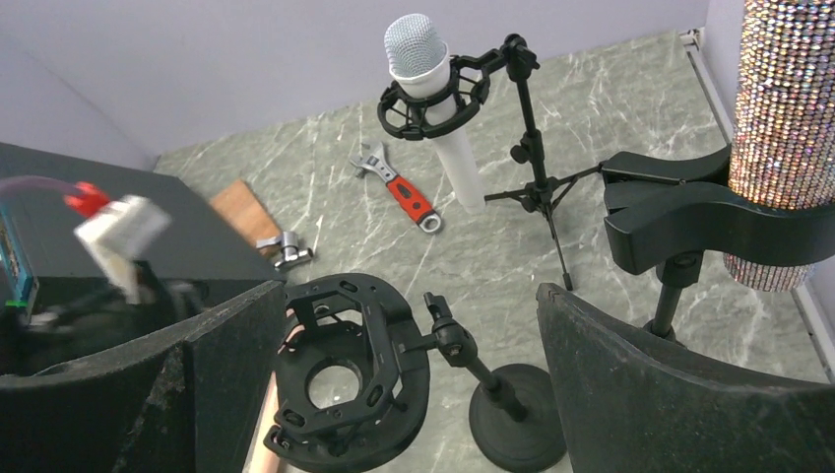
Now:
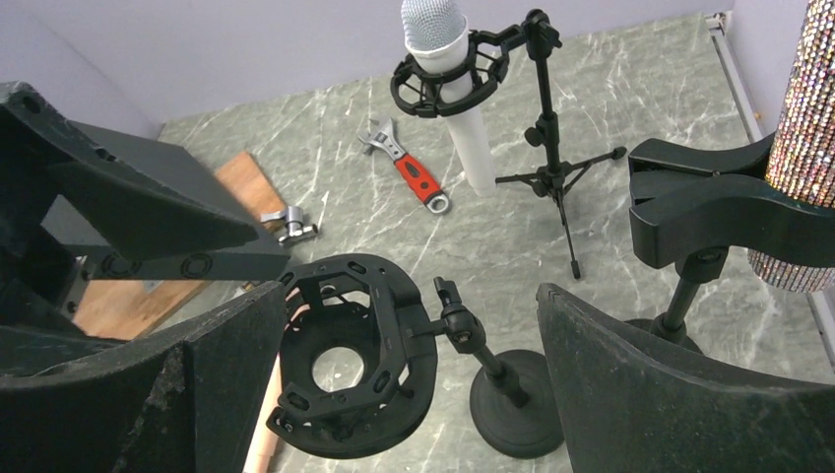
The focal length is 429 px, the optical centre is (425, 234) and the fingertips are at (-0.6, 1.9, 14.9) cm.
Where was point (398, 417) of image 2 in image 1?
[393, 430]
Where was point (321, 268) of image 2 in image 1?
[313, 288]
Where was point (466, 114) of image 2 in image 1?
[451, 135]
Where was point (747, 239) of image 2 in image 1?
[717, 243]
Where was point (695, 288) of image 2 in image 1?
[678, 293]
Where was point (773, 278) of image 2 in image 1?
[747, 279]
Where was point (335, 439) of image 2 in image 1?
[331, 454]
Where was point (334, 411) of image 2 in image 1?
[329, 426]
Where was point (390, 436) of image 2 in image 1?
[385, 449]
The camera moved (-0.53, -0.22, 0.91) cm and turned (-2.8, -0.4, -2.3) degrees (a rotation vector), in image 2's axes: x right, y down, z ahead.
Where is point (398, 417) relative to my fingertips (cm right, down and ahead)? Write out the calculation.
Match in image 1: (393, 430)
Lens distortion: small
Without the rotation = (393, 430) rotated by (2.8, 0.4, 2.3) degrees = (389, 404)
Disparity in y = 404 - 417 = -13 px
Pixels from centre = 404 - 234 = 170 px
Depth = (focal length * move down - pixels from centre * move ahead) / disparity = (429 * (-0.22) - 170 * 0.91) / (-13) = (-94.38 - 154.7) / (-13) = -249.08 / (-13) = 19.2 cm
Right of the camera = (x - centre x) * depth / focal length = (398 - 425) * 19.2 / 429 = -1.2 cm
Down from the camera = (y - centre y) * depth / focal length = (417 - 234) * 19.2 / 429 = 8.2 cm
From the fingertips = (right, down, depth) - fingertips = (-1.2, 8.2, 19.2) - (-0.6, 1.9, 14.9) = (-0.6, 6.3, 4.3) cm
Between the fingers? no
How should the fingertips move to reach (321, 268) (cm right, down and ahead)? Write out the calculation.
Match in image 1: (313, 288)
Lens distortion: small
Without the rotation = (313, 288) rotated by (2.8, 0.4, 2.3) degrees = (315, 262)
Disparity in x = 315 - 321 = -6 px, too small to triangulate
Depth by eye: about 23.8 cm
Right of the camera = (x - centre x) * depth / focal length = (321 - 425) * 23.8 / 429 = -5.8 cm
Down from the camera = (y - centre y) * depth / focal length = (268 - 234) * 23.8 / 429 = 1.9 cm
From the fingertips = (right, down, depth) - fingertips = (-5.8, 1.9, 23.8) - (-0.6, 1.9, 14.9) = (-5.2, 0.0, 8.9) cm
Between the fingers? no
